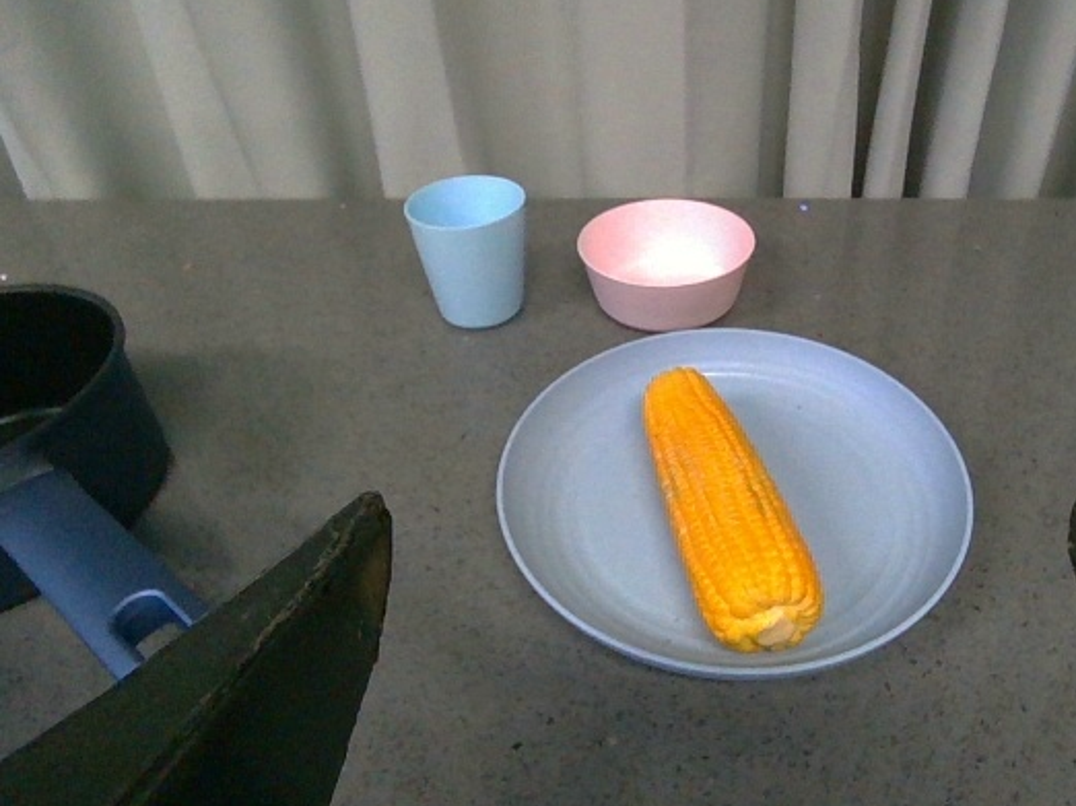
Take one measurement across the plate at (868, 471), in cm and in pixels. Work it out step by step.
Actual size ≈ 22.0 cm
Opposite edges: (497, 504), (971, 504)
Size in pixels = 971 - 497 = 474 px
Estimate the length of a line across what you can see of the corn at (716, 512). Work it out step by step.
Actual size ≈ 4.9 cm
Opposite edges: (673, 529), (775, 491)
Size in pixels = √((775 - 673)² + (529 - 491)²) = 109 px
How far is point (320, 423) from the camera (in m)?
0.476
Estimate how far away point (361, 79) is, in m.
0.694
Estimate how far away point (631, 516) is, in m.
0.406
